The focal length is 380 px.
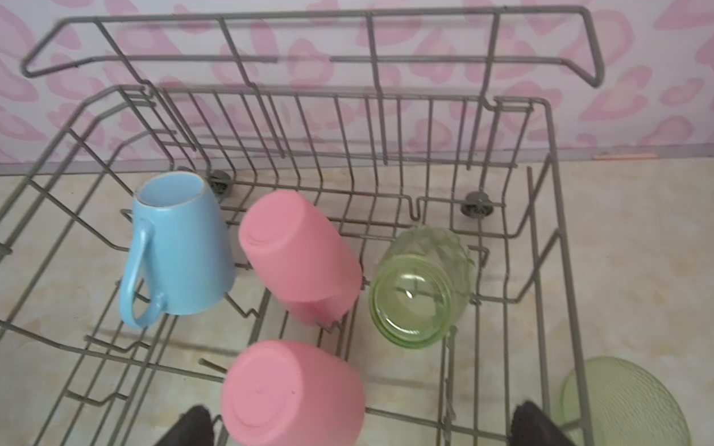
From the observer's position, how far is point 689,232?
1.377ft

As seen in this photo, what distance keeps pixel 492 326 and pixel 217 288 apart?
27.5cm

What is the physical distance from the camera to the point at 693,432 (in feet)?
1.083

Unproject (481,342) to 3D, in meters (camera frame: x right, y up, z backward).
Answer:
(0.125, -0.111, -0.385)

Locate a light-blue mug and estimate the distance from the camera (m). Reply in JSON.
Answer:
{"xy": [179, 250], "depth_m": 0.322}

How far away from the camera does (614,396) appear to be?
281 millimetres

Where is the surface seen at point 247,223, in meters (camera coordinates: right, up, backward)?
(-0.086, 0.000, -0.300)

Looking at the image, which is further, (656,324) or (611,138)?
(611,138)

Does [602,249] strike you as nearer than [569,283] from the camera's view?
No

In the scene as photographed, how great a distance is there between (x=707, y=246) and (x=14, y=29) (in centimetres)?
80.1

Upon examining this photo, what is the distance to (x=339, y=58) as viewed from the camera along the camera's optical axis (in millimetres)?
427

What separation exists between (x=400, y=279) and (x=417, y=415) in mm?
154

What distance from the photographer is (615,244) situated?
42.2 centimetres

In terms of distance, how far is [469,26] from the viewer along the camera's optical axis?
392mm

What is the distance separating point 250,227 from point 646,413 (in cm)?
31.9

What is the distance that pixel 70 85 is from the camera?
488mm

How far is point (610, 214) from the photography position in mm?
440
